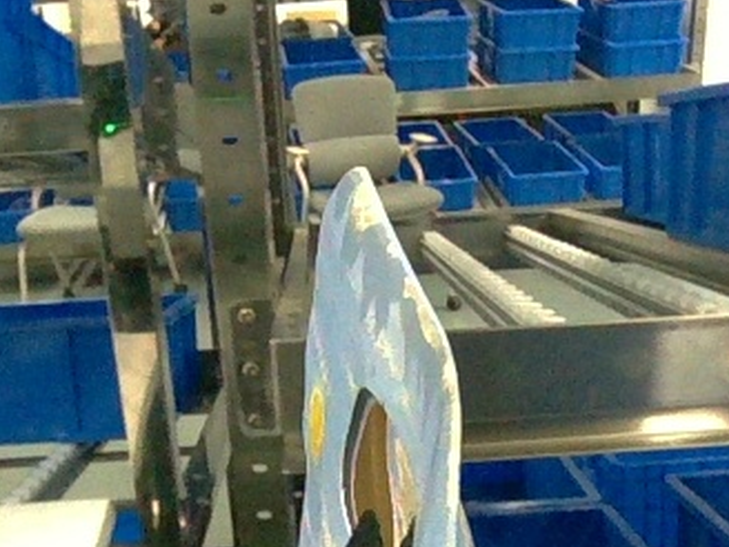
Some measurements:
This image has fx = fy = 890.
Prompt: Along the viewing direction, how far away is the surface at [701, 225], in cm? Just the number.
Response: 101.8

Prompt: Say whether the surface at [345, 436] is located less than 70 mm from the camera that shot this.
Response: No.

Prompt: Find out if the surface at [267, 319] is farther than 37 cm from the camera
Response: Yes.

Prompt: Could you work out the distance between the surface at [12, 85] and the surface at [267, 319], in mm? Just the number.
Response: 331

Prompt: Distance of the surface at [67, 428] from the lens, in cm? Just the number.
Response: 120.9

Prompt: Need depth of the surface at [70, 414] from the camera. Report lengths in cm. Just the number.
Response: 120.6

